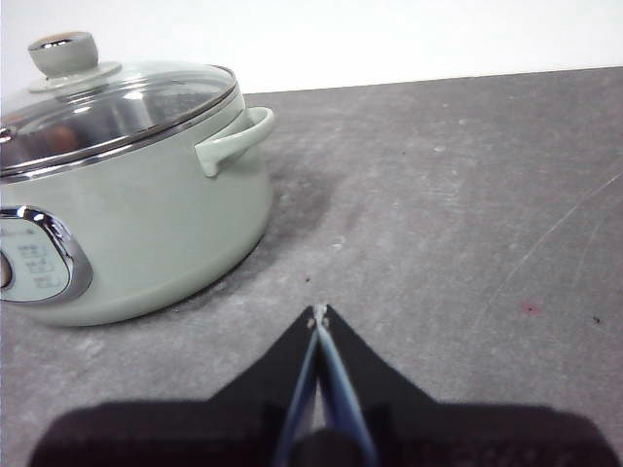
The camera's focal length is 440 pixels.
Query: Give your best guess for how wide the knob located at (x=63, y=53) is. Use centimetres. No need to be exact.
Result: 3 cm.
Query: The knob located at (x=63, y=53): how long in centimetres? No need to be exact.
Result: 4 cm.
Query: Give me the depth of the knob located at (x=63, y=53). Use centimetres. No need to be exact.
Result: 31 cm.
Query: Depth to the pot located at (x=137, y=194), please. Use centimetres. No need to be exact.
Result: 28 cm.
